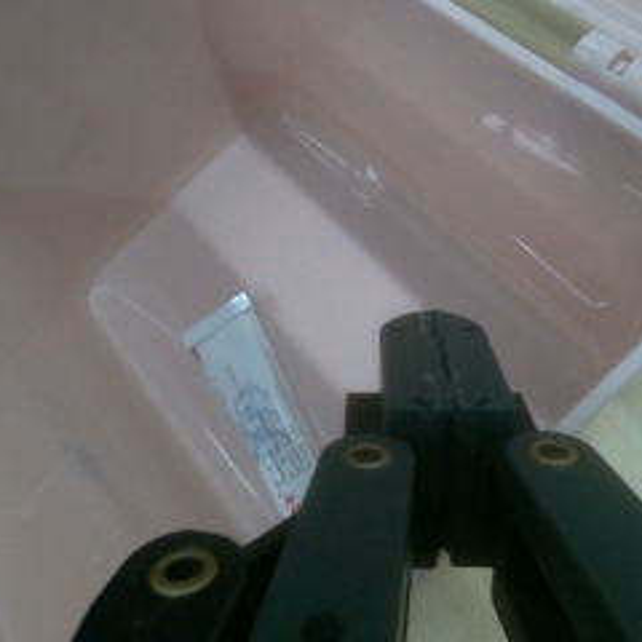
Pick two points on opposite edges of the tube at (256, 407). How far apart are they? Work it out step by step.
True span ≈ 2.5 cm
Endpoints: (232, 421), (284, 393)
Apparent span = sqrt((284 - 232)^2 + (421 - 393)^2) = 59 px
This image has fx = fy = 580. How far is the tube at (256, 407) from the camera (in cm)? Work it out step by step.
Depth = focal length * true span / apparent span = 580 * 2.5 / 59 = 24.6 cm
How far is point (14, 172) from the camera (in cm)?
23.4
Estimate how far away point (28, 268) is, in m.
0.252
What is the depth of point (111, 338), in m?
0.270
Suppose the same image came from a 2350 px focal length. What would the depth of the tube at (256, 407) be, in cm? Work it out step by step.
Depth = focal length * true span / apparent span = 2350 * 2.5 / 59 = 99.6 cm
